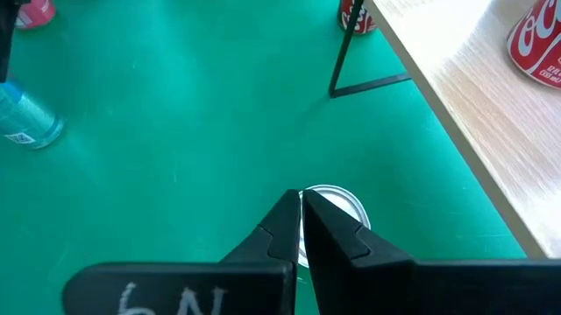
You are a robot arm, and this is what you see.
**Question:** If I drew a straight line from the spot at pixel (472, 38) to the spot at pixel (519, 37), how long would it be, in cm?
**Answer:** about 3 centimeters

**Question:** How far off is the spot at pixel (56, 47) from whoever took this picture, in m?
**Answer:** about 0.39 meters

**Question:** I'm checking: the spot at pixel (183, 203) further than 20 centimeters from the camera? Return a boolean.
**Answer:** true

